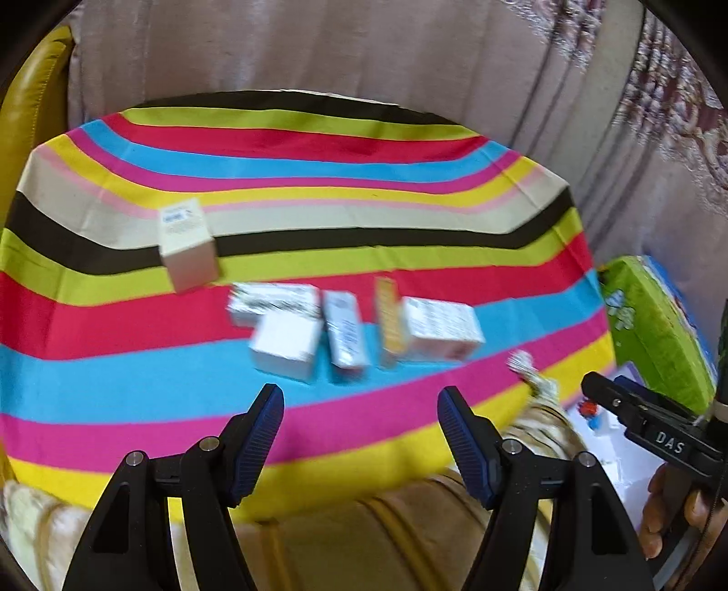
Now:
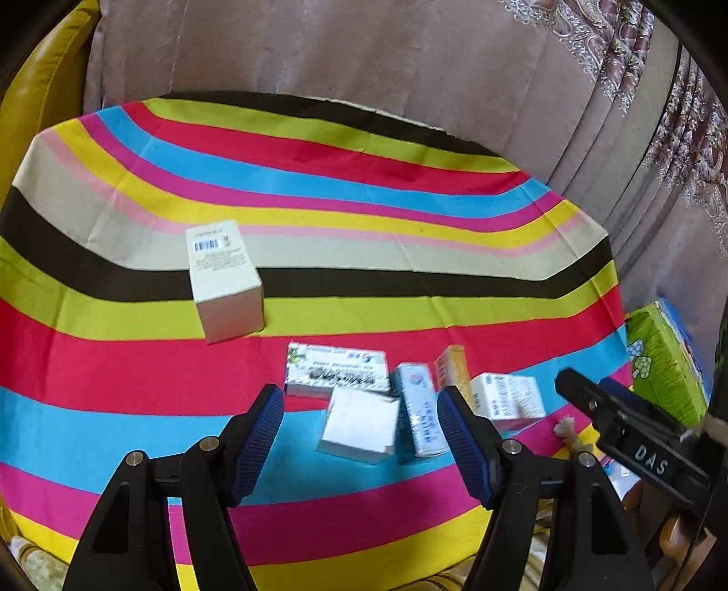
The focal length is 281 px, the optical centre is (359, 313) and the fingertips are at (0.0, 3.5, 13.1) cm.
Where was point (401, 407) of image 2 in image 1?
[327, 327]
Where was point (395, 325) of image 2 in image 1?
[336, 269]
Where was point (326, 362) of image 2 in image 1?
[264, 295]
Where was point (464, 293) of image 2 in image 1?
[411, 243]
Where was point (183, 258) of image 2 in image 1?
[156, 233]
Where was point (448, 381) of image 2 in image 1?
[376, 307]
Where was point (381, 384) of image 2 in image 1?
[312, 310]
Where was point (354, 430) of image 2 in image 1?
[277, 341]
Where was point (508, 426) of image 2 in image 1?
[443, 351]
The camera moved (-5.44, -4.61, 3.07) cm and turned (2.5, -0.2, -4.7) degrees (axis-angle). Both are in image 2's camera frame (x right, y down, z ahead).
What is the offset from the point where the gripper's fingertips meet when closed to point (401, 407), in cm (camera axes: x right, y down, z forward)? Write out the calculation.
Same point in image 1: (327, 327)
Lens distortion: small
Corrected for the turn = (327, 327) rotated by (-2.5, 0.2, 4.7) degrees = (326, 337)
Shift in x = 326 - 401 = -75 px
Pixels from centre = 326 - 359 = -33 px
Depth = (focal length * move right - pixels from centre * move ahead) / shift = (281 * (-5.44) - (-33) * 3.07) / (-75) = (-1528.64 - (-101.31)) / (-75) = -1427.33 / (-75) = 19.0 cm
Right of the camera ≈ 3.1 cm
Down from the camera ≈ 6.7 cm
Offset = (right, down, depth) - fingertips = (3.1, 6.7, 19.0) - (0.0, 3.5, 13.1) = (3.1, 3.2, 5.9) cm
Between the fingers? no
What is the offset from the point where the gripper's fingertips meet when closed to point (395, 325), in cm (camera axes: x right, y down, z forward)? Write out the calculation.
Same point in image 1: (336, 269)
Lens distortion: small
Corrected for the turn = (336, 269) rotated by (-2.5, 0.2, 4.7) degrees = (340, 280)
Shift in x = 340 - 395 = -55 px
Pixels from centre = 340 - 359 = -19 px
Depth = (focal length * move right - pixels from centre * move ahead) / shift = (281 * (-5.44) - (-19) * 3.07) / (-55) = (-1528.64 - (-58.33)) / (-55) = -1470.31 / (-55) = 26.7 cm
Right of the camera = (x - centre x) * depth / focal length = (395 - 359) * 26.7 / 281 = 3.4 cm
Down from the camera = (y - centre y) * depth / focal length = (325 - 313) * 26.7 / 281 = 1.1 cm
Offset = (right, down, depth) - fingertips = (3.4, 1.1, 26.7) - (0.0, 3.5, 13.1) = (3.4, -2.4, 13.6) cm
Between the fingers? no
